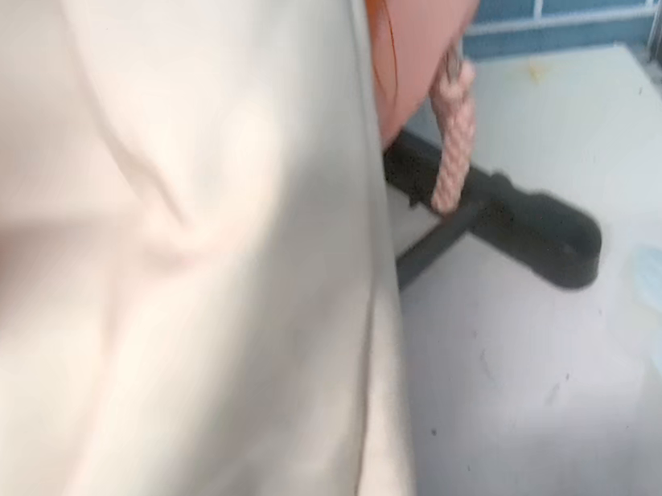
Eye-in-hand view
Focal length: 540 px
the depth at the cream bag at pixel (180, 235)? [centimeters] Looks like 8.6cm.
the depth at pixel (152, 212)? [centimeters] Looks like 9.1cm.
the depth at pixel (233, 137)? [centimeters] Looks like 8.7cm.
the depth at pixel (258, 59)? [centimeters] Looks like 8.9cm.
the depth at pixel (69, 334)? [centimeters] Looks like 9.4cm.
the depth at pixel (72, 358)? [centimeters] Looks like 9.3cm.
